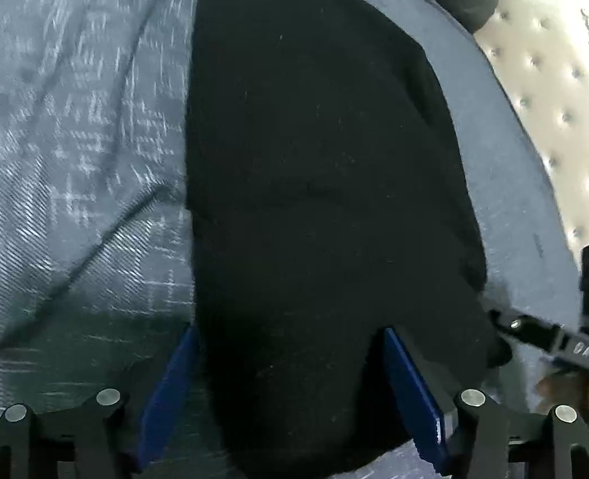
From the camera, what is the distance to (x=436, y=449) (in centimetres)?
6.5

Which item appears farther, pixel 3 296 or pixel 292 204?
pixel 292 204

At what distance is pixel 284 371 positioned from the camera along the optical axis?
10.3 cm

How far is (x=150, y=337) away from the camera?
0.102 m

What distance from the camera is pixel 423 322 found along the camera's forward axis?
13.3 centimetres

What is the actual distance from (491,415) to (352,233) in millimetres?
86

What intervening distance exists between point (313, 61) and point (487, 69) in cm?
90.4

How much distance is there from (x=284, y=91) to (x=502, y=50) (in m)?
1.025

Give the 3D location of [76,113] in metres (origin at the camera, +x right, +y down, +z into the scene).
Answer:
(-0.079, -0.046, 0.101)

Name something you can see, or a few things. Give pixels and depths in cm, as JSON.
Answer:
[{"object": "blue-grey bedspread", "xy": [8, 133], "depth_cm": 8.4}, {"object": "black garment", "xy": [321, 189], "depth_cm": 13.6}]

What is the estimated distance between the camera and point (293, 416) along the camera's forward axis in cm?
9.9

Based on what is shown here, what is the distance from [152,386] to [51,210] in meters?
0.064

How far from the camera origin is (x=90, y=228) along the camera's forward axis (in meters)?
0.096

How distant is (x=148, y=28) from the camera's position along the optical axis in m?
0.131

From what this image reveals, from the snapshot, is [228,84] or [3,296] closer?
[3,296]

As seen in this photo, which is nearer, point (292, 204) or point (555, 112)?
point (292, 204)

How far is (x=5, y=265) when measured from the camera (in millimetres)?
76

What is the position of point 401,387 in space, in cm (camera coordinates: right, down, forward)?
(3.3, 4.5, 9.5)
